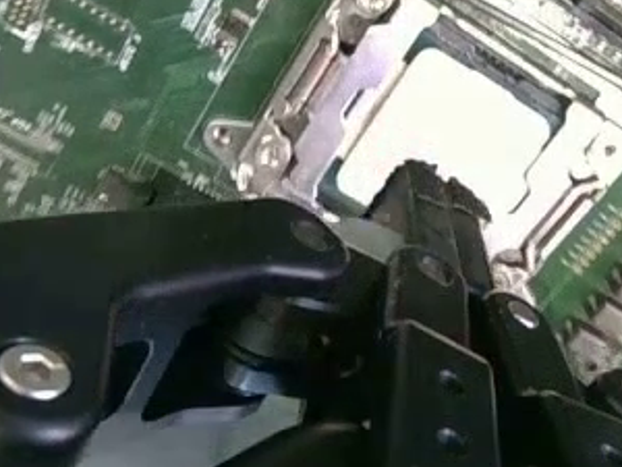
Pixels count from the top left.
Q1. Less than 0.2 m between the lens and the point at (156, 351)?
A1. yes

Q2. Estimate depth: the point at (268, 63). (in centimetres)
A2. 20.1 cm

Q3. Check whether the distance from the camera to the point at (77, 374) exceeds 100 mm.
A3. no

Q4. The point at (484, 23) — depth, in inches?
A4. 7.5 in

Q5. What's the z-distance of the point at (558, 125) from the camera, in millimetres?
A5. 198 mm

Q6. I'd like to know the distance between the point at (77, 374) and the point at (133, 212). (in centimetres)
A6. 2.9 cm

